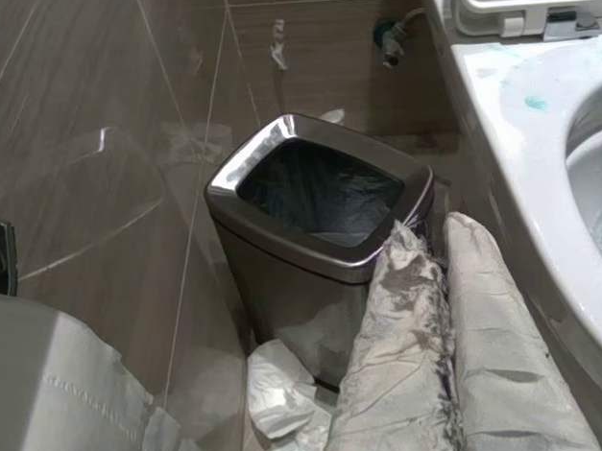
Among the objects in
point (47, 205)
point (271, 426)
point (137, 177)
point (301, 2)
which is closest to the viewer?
point (47, 205)

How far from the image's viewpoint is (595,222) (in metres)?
0.64

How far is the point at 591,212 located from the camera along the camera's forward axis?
0.64 m

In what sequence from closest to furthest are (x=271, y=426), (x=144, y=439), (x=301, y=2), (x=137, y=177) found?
1. (x=144, y=439)
2. (x=137, y=177)
3. (x=271, y=426)
4. (x=301, y=2)

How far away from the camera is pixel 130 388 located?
256 millimetres

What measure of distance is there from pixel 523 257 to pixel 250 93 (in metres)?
0.75

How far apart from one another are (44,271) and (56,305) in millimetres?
24

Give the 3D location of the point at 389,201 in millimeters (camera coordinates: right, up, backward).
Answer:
(105, 28, -744)

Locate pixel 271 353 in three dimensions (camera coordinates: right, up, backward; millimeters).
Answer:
(-39, -178, -876)

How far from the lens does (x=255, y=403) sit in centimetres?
85.3

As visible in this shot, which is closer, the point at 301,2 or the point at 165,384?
the point at 165,384

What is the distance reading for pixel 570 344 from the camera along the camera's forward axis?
1.428ft

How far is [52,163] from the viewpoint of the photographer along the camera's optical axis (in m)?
0.44

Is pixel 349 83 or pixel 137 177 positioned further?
pixel 349 83

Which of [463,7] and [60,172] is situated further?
[463,7]

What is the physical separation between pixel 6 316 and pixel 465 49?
0.53m

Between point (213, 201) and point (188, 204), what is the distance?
31 millimetres

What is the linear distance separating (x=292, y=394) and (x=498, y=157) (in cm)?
46.0

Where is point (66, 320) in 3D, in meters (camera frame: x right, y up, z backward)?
(-0.079, -0.033, -0.224)

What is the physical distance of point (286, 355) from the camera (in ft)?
2.85

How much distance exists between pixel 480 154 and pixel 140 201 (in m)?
0.31

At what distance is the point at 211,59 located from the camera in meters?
0.88

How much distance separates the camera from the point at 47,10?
0.46m
